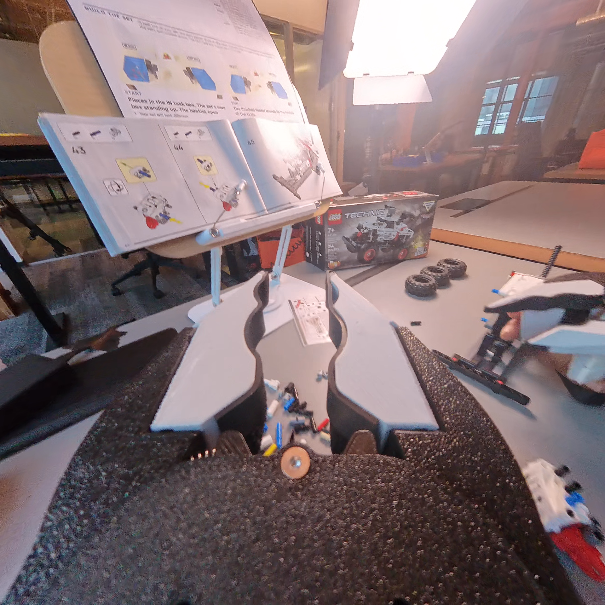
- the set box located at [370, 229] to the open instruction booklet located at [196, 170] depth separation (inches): 9.9
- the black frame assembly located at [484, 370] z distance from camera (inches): 11.6
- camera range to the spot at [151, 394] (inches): 2.8
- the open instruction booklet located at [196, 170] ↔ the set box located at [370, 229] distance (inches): 14.6
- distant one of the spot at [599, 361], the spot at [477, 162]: spot at [477, 162]
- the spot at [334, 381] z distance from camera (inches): 3.0
